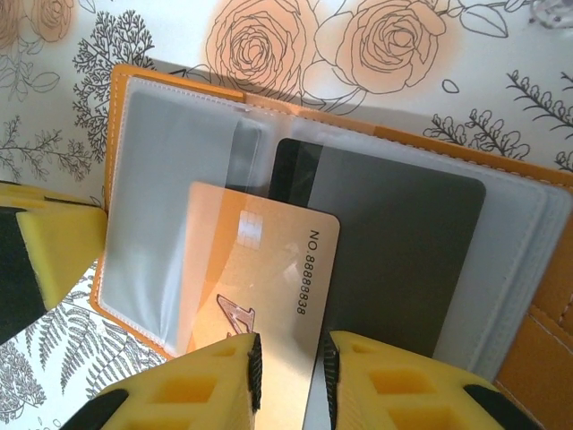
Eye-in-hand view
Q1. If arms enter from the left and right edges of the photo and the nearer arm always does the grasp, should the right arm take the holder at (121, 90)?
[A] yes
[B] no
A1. B

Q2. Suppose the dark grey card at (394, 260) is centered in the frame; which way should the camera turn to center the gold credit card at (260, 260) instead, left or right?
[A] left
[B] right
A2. A

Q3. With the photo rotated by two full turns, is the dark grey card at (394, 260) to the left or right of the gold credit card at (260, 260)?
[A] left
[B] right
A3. B

